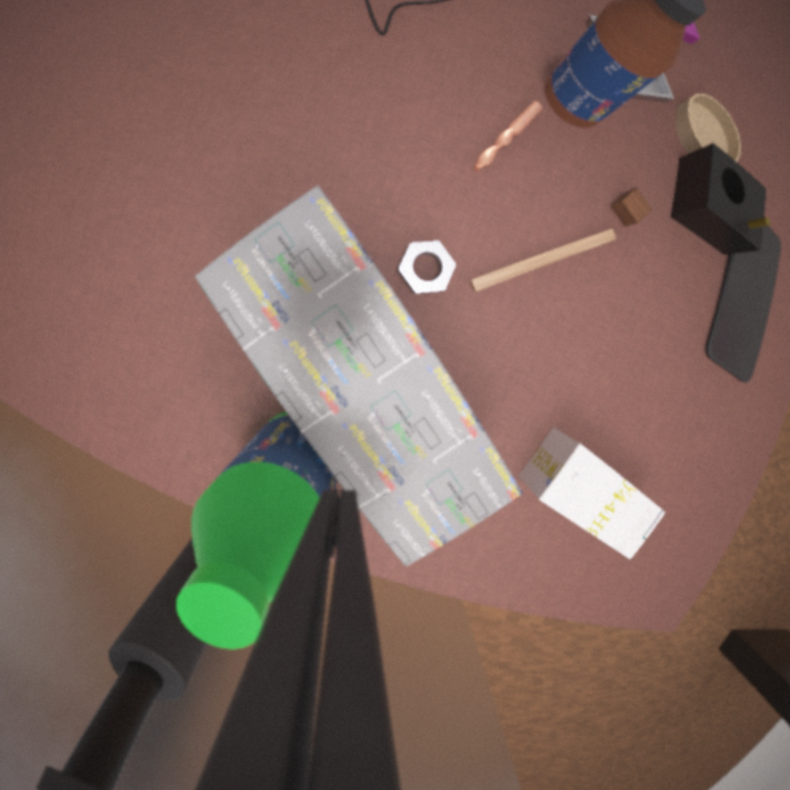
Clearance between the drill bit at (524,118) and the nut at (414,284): 6.4 centimetres
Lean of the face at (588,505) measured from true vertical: 90 degrees
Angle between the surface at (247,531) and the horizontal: 64 degrees
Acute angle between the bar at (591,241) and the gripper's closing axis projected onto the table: 22 degrees
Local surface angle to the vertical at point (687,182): 0 degrees
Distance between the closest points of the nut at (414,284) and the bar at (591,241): 1.6 centimetres
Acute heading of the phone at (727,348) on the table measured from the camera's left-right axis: 68 degrees
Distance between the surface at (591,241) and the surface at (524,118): 10.3 centimetres
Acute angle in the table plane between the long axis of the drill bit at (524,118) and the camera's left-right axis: 48 degrees
